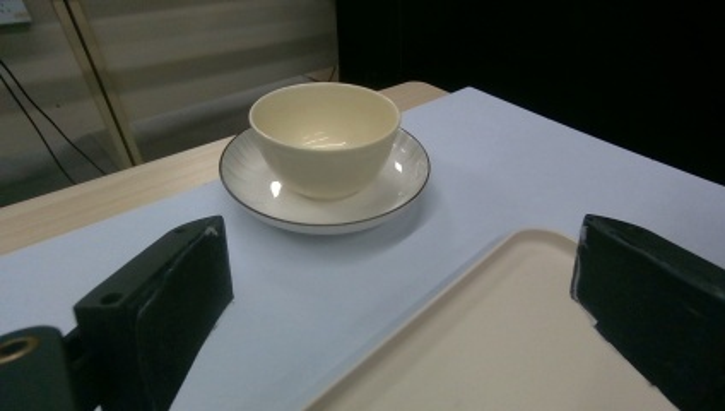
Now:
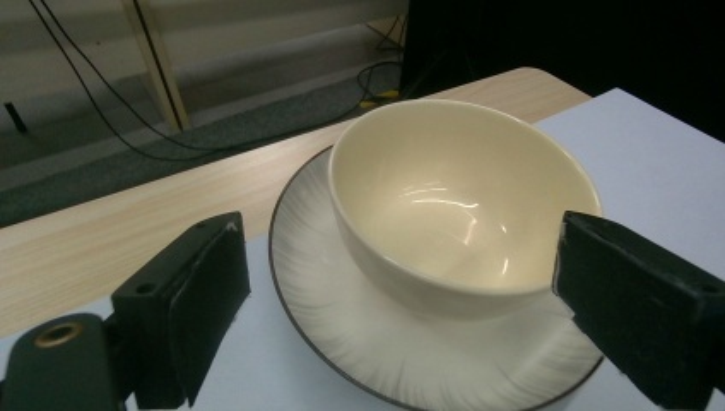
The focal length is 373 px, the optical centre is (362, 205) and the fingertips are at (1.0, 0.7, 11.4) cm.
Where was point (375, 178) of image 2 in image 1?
[284, 132]
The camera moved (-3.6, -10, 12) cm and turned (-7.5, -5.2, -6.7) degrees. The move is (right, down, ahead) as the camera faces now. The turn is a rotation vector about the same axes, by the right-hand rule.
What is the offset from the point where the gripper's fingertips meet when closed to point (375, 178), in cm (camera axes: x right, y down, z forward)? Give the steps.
Same point in image 1: (284, 132)
Lens distortion: small
With the camera's turn undone = (284, 132) rotated by (7.5, 5.2, 6.7) degrees = (329, 74)
Parallax in y = 74 - 178 = -104 px
Pixels from centre = 74 - 205 = -131 px
Depth = (focal length * move down - pixels from centre * move ahead) / parallax = (373 * (-10) - (-131) * 12) / (-104) = (-3730 - (-1572)) / (-104) = -2158 / (-104) = 20.8 cm
Right of the camera = (x - centre x) * depth / focal length = (375 - 362) * 20.8 / 373 = 0.7 cm
Down from the camera = (y - centre y) * depth / focal length = (178 - 205) * 20.8 / 373 = -1.5 cm
Offset = (right, down, depth) - fingertips = (0.7, -1.5, 20.8) - (1.0, 0.7, 11.4) = (-0.3, -2.2, 9.4) cm
Between the fingers? no
